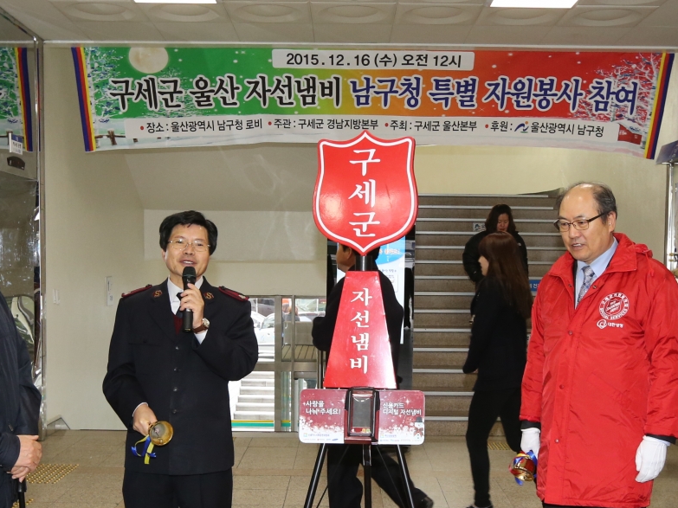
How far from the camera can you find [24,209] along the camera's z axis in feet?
22.0

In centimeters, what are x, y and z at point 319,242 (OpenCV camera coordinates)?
(-21, -11, 895)

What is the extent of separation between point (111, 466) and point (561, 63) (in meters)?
4.59

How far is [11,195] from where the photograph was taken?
6491 mm

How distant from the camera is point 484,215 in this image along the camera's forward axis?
10.1 m

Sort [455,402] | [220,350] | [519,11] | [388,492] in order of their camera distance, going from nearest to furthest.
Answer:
[220,350], [388,492], [519,11], [455,402]

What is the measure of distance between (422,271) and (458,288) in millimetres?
512

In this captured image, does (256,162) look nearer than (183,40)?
No

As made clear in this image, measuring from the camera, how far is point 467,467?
236 inches

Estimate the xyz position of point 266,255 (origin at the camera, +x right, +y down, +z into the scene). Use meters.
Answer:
(-0.77, 0.03, 9.04)

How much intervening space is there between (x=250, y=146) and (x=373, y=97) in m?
1.90

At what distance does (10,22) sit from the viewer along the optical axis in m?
6.43

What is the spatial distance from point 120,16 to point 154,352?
400 centimetres

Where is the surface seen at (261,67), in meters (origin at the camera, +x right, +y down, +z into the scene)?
(-0.60, -1.44, 6.81)

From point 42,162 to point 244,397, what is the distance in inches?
107

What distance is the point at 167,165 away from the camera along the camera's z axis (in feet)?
28.2

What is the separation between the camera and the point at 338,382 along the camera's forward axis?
8.32ft

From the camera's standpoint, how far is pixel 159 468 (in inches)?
113

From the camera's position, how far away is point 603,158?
9.34 metres

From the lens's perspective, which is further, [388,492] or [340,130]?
[340,130]

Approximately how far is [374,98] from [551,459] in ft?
14.6

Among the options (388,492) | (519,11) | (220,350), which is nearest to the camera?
(220,350)
